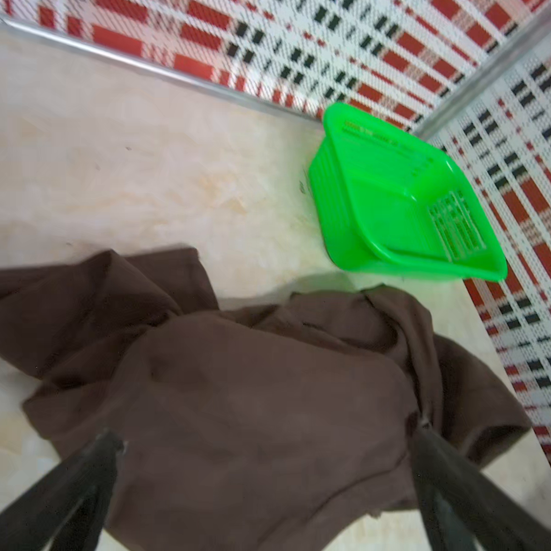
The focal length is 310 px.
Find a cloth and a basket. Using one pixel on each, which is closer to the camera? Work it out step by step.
Cloth: at (264, 406), depth ≈ 23.7 cm
Basket: at (402, 219), depth ≈ 62.3 cm
Depths: 23.7 < 62.3
Answer: cloth
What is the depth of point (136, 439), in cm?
22.4
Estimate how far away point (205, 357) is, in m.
0.233
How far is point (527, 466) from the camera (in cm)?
50.0
